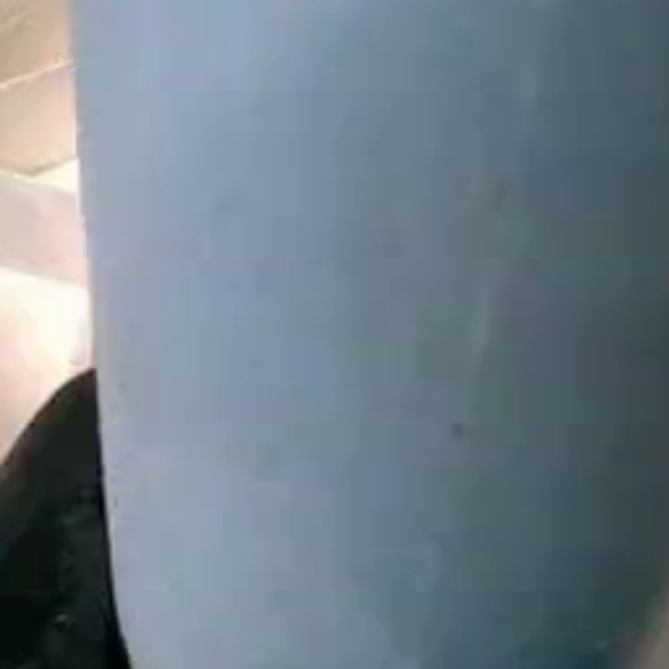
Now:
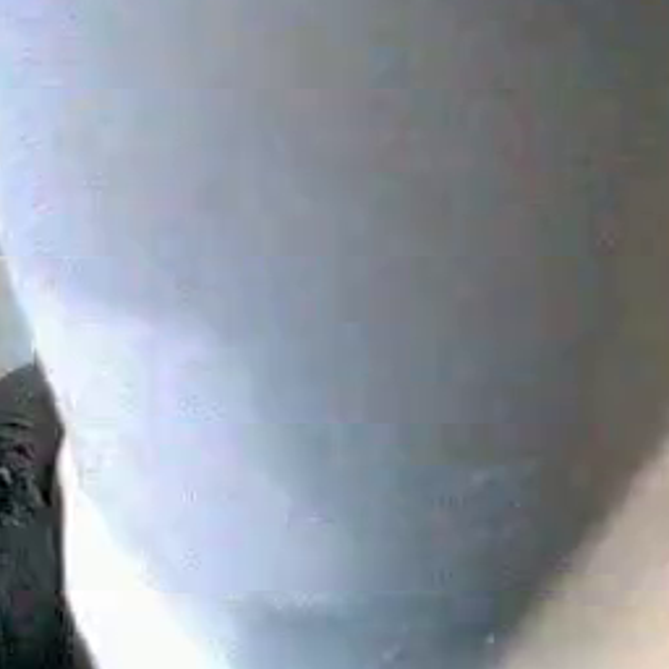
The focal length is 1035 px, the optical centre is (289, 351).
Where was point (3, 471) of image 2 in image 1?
on the gripper
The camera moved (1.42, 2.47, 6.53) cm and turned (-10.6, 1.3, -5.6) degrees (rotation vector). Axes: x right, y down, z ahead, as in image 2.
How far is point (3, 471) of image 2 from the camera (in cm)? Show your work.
In image 1: it moves with the camera, so can't triangulate
Estimated depth ≈ 8.0 cm
